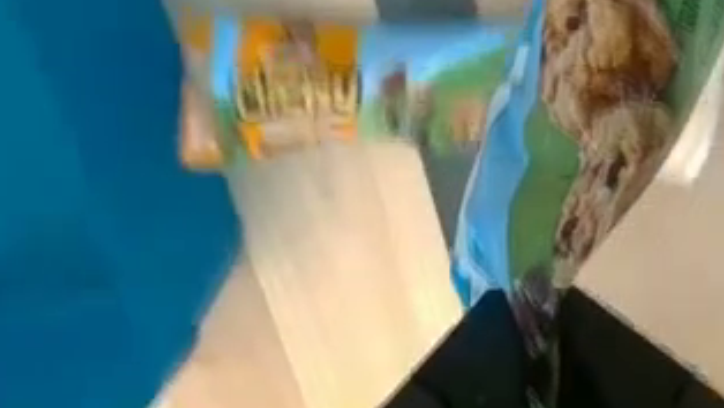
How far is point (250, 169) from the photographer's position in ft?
0.753

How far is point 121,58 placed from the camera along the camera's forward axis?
0.632 ft

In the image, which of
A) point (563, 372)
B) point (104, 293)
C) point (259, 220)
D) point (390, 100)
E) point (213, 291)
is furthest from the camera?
point (104, 293)

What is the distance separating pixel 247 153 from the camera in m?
0.201

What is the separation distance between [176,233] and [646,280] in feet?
0.422

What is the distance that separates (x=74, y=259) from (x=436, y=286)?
121 mm

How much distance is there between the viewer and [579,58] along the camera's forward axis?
0.334 feet

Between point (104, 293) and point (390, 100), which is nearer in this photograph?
point (390, 100)

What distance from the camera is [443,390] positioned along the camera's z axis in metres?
0.072

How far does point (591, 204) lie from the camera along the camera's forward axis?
0.096m

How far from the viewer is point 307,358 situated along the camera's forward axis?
9.75 inches

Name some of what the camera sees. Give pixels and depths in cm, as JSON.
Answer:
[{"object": "green-and-red wrapped granola bar", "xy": [616, 74], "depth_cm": 9.9}]

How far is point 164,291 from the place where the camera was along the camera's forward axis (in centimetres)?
18.7

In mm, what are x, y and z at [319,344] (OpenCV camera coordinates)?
(-13, 45, 245)

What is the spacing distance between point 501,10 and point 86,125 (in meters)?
0.104

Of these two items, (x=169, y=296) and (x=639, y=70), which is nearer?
(x=639, y=70)

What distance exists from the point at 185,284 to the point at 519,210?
0.118 metres

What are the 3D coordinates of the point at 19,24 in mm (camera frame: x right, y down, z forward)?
(-69, -37, 160)
